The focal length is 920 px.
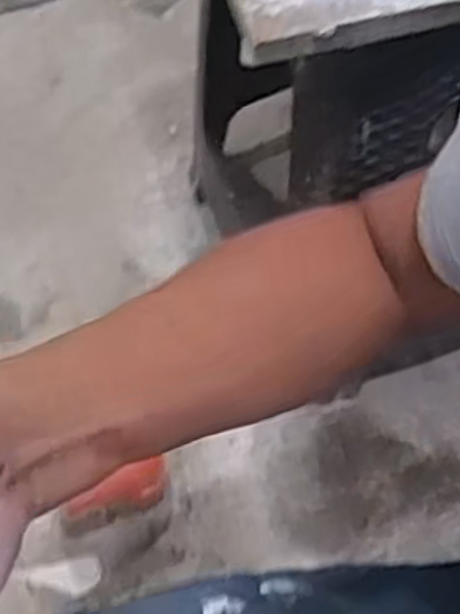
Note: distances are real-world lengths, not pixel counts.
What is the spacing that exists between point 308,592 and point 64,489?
270mm

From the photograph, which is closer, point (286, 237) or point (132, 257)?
point (286, 237)

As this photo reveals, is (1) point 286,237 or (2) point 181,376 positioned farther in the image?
(1) point 286,237

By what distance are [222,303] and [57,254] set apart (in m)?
0.686

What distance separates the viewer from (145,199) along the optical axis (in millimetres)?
1092

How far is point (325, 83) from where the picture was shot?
1.962 ft

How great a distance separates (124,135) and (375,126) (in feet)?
1.764

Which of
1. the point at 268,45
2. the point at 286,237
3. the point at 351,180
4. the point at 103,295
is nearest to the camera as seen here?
the point at 286,237

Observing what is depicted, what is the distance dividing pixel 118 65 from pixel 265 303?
2.837 ft

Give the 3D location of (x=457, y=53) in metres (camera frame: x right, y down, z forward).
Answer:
(0.152, -0.169, 0.610)

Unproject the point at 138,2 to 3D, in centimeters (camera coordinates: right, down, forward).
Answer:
(-12.0, -40.5, 124.8)

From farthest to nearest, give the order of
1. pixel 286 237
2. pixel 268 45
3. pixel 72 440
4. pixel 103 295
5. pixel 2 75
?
pixel 2 75 → pixel 103 295 → pixel 268 45 → pixel 286 237 → pixel 72 440

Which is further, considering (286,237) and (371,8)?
(371,8)

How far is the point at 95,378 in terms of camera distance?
37.0 centimetres

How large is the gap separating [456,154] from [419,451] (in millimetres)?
570

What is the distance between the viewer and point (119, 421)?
1.216 ft

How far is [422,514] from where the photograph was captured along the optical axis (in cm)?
89.5

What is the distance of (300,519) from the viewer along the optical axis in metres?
0.902

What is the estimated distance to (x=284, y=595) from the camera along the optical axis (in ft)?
1.891

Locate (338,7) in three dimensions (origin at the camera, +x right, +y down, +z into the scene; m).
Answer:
(0.067, -0.183, 0.565)

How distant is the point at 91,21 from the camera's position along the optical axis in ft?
4.059

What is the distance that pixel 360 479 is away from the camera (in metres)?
0.917

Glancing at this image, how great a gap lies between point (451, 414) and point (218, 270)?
0.583 metres
